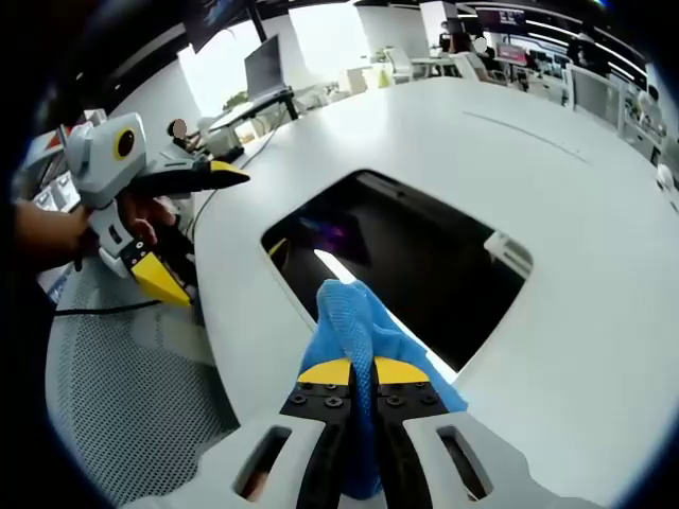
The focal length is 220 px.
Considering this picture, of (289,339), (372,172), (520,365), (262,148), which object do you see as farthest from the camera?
(262,148)

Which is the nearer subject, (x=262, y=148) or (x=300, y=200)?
(x=300, y=200)

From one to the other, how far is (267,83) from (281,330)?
0.908 m

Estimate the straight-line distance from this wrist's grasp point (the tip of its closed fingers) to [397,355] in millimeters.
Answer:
17

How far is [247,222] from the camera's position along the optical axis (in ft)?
0.898

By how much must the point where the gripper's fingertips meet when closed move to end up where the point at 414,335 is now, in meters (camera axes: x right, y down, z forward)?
(0.027, -0.007, 0.007)

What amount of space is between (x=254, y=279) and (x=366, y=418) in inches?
6.72

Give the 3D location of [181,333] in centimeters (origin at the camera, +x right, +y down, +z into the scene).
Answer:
(-18.4, 7.9, 17.8)

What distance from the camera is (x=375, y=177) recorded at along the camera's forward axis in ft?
0.834

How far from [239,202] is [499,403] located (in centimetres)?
40.0

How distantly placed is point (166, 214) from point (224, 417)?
0.216 m

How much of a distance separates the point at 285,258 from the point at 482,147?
30.7 cm

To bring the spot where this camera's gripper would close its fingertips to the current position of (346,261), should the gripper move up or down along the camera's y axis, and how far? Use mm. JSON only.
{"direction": "up", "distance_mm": 54}

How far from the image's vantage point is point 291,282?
0.612ft

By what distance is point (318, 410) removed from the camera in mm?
62

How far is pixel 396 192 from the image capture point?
227mm

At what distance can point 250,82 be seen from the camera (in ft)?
2.233

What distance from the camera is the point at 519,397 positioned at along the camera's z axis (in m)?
0.091

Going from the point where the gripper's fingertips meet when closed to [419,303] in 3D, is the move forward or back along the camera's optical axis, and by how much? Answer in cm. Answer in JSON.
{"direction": "forward", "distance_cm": 1.9}

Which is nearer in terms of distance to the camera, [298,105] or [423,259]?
[423,259]

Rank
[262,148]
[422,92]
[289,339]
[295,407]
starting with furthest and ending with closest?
[422,92] > [262,148] > [289,339] > [295,407]

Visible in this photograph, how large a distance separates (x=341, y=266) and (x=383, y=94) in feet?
2.273

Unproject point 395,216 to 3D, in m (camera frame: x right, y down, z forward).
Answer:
(0.038, -0.040, 0.205)

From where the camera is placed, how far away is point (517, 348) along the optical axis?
4.36 inches

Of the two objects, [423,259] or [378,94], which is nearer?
[423,259]

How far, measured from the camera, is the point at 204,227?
311 millimetres

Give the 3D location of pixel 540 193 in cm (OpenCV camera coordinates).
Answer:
(21.6, -7.7, 18.4)
